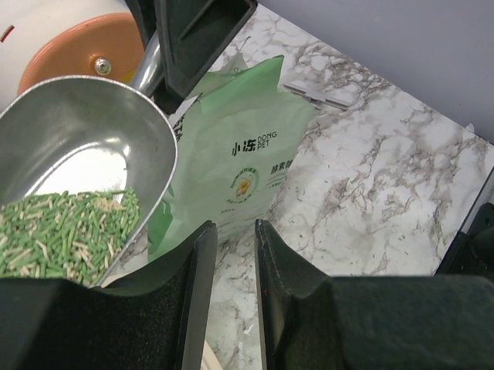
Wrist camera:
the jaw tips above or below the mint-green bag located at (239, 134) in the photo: below
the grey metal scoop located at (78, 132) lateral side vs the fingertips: left
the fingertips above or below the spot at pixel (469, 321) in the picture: above
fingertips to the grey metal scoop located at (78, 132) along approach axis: 2.1 inches
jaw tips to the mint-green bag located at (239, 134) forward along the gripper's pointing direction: 5.6 inches
